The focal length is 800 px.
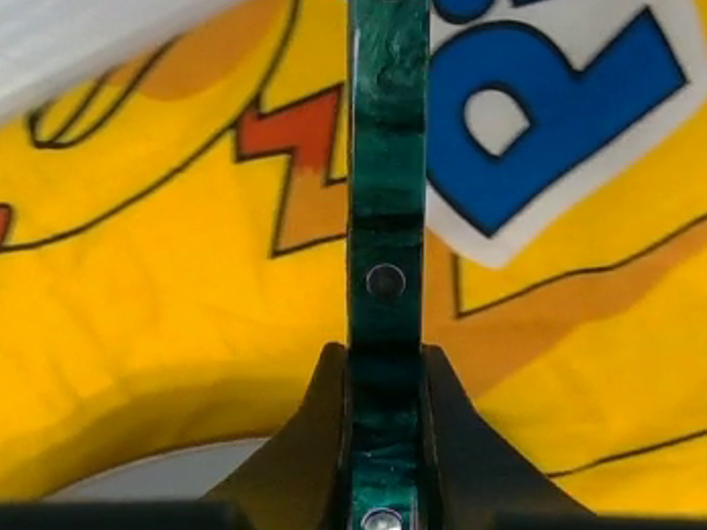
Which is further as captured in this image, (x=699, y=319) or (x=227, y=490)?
(x=699, y=319)

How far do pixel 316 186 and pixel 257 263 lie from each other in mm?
25

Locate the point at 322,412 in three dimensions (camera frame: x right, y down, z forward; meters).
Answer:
(-0.004, 0.020, 0.111)

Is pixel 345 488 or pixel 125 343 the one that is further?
pixel 125 343

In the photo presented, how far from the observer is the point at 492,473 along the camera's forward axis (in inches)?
3.46

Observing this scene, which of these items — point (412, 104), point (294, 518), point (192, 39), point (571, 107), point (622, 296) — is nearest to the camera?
point (294, 518)

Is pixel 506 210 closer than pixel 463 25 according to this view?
No

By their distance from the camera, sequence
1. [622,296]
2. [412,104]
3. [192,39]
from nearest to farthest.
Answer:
[412,104]
[192,39]
[622,296]

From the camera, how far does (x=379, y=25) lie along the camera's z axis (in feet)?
0.36

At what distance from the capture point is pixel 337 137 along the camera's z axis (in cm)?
18.9

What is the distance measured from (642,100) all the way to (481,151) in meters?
0.04

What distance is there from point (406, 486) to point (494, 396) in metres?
0.11

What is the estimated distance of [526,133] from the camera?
197 millimetres

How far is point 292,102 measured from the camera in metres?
0.18

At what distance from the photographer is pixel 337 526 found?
7.2cm

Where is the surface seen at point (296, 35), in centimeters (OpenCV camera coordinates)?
(-1.2, -4.9, 17.4)

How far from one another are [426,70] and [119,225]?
4.02 inches

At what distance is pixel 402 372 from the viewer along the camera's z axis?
0.13 metres

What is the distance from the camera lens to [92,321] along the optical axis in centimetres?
20.0

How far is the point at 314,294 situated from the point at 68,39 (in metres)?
0.08

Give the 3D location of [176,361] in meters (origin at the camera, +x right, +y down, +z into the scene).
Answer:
(-0.046, 0.025, 0.211)

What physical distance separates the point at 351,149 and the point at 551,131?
9.6cm

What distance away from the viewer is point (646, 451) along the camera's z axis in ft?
0.86
